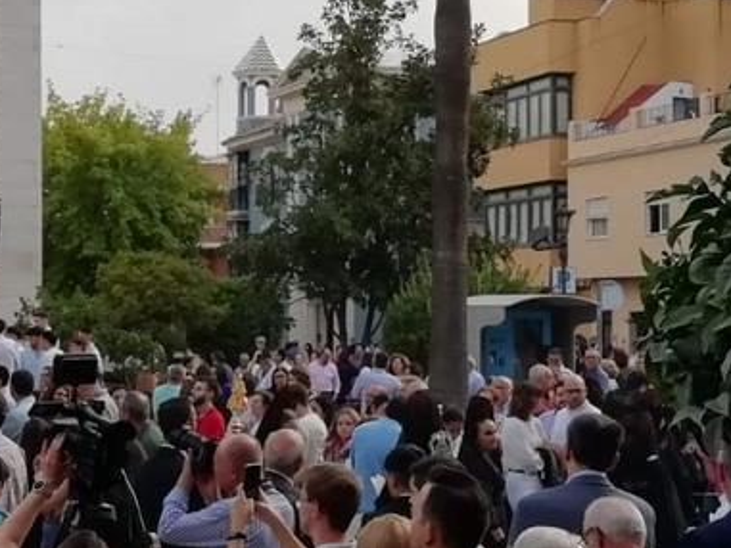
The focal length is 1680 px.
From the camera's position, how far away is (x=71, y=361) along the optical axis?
17.7 ft

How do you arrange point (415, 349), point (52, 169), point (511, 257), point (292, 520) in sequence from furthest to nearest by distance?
point (52, 169)
point (511, 257)
point (415, 349)
point (292, 520)

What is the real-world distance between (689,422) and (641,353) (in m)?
0.41

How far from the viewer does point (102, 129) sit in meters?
53.4

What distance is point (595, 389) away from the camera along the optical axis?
61.7 ft

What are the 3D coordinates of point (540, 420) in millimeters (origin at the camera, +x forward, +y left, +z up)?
(12869, -1294, -1105)

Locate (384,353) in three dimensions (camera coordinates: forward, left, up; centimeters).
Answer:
(2932, -31, -138)

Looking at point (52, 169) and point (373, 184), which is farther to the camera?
point (52, 169)

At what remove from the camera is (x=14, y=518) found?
188 inches

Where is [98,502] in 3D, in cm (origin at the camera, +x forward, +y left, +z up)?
(481, 77, -66)

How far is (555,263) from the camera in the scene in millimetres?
44367

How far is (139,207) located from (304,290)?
779 inches

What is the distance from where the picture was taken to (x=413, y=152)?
31.1 meters

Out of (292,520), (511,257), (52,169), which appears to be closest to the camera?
(292,520)

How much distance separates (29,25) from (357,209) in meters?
8.83

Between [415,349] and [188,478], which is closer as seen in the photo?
[188,478]

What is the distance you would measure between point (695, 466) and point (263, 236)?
818 inches

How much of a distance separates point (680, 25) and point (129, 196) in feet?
57.6

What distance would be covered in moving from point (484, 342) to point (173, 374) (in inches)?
482

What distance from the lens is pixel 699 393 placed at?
223 inches

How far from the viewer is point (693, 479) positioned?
484 inches

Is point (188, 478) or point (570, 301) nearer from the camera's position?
point (188, 478)

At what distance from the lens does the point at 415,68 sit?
3074 cm
